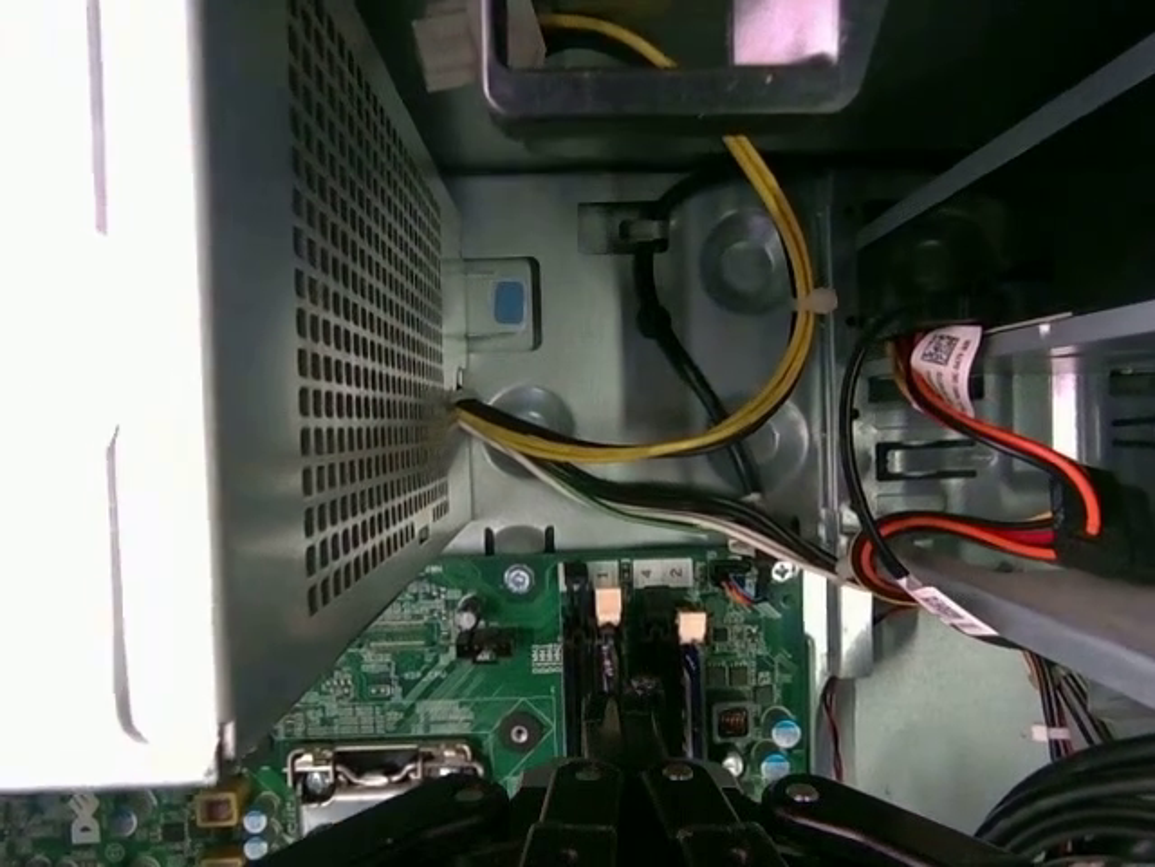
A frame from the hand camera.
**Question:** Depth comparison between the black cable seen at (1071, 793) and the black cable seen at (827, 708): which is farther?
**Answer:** It would be the black cable seen at (827, 708).

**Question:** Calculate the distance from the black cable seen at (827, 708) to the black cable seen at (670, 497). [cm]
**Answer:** Just about 8.0cm.

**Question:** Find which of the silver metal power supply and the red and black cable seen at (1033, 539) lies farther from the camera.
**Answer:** The red and black cable is the more distant one.

